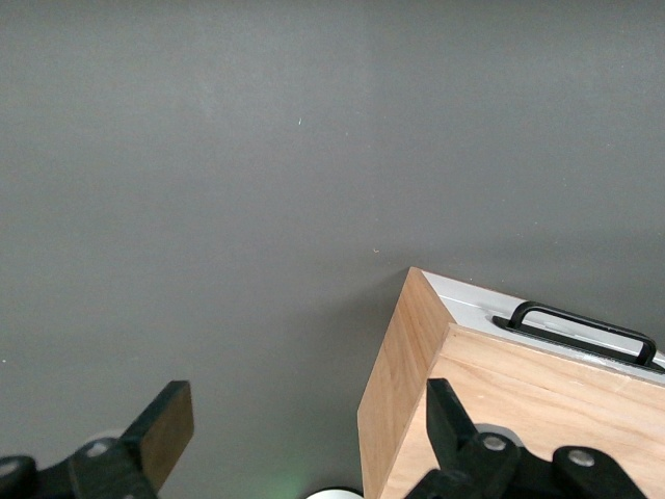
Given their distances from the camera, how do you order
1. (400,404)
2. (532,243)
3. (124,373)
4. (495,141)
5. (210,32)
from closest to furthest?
1. (400,404)
2. (210,32)
3. (495,141)
4. (532,243)
5. (124,373)

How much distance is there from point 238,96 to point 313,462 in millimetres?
585

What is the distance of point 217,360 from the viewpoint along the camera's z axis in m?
0.63

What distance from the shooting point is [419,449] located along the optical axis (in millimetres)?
424

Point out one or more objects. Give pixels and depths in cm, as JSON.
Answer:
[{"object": "cabinet", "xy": [417, 364], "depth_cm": 44.2}, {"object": "handle", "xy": [587, 331], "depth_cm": 47.2}]

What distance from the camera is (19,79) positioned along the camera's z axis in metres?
0.52

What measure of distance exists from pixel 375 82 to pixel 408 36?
0.225 ft

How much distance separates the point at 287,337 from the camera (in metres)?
0.62

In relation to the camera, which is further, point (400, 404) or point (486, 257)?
point (486, 257)

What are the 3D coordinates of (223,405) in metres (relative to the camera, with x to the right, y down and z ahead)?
(-0.180, 0.245, 0.647)

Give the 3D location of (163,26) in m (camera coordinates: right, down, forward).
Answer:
(-0.218, -0.288, 0.505)

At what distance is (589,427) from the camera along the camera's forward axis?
41.2cm

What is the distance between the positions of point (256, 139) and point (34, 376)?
1.693ft

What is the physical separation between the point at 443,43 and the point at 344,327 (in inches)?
16.30

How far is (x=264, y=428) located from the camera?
659 millimetres

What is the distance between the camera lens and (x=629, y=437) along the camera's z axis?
0.42 metres

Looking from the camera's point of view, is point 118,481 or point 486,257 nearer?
point 118,481

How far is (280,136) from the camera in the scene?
540 millimetres
